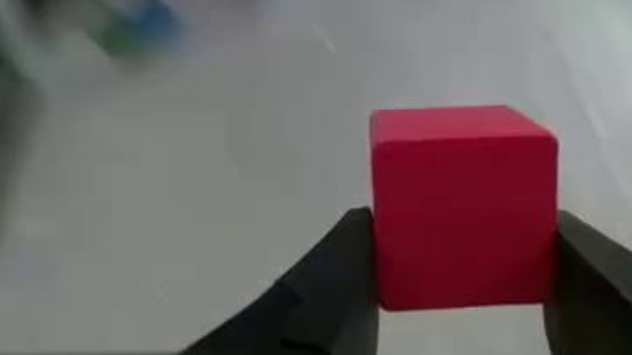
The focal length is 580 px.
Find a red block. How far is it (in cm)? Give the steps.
Pixel: (461, 159)
Edges: (375, 210), (555, 203)
Size in pixels = √((555 − 375)² + (210 − 203)²) = 180 px
True size ≈ 2.9 cm
Depth = focal length × true size ÷ size in pixels = 580 × 2.9 ÷ 180 = 9.3 cm
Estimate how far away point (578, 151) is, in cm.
24.2
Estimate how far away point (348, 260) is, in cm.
8.2
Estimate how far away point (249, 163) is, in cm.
33.9
